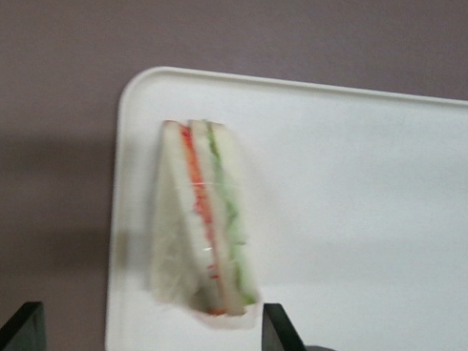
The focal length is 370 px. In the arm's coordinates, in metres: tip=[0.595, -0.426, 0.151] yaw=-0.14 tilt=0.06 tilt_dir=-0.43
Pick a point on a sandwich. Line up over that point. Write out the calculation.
Sandwich: at (205, 223)
Going straight down, the gripper lands at: (157, 219)
Error right in the picture ≈ 0.037 m
Error up in the picture ≈ 0.002 m
Picture right, in the arm's axes = (cos(yaw), sin(yaw)) = (cos(-0.14), sin(-0.14)) = (0.990, -0.140)
Picture up, in the arm's axes = (-sin(yaw), cos(yaw)) = (0.140, 0.990)
Move = error right × picture right + error up × picture up = 0.037 × (0.990, -0.140) + 0.002 × (0.140, 0.990) = (0.037, -0.003) m
New position = tip + move = (0.595, -0.426) + (0.037, -0.003) = (0.632, -0.429) m
Length of the move = √(0.037² + (-0.003)²) = 0.037 m
Lined up to begin with (within 0.02 m)? 0.037 ≥ 0.02, so no
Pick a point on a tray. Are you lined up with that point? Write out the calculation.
Tray: at (353, 241)
Going straight down, the gripper lands at: (157, 219)
Error right in the picture ≈ 0.175 m
Error up in the picture ≈ -0.028 m
Picture right, in the arm's axes = (cos(yaw), sin(yaw)) = (cos(-0.14), sin(-0.14)) = (0.990, -0.140)
Picture up, in the arm's axes = (-sin(yaw), cos(yaw)) = (0.140, 0.990)
Move = error right × picture right + error up × picture up = 0.175 × (0.990, -0.140) + (-0.028) × (0.140, 0.990) = (0.169, -0.052) m
New position = tip + move = (0.595, -0.426) + (0.169, -0.052) = (0.764, -0.478) m
Length of the move = √(0.169² + (-0.052)²) = 0.177 m
Lined up (within 0.02 m)? 0.177 ≥ 0.02, so no
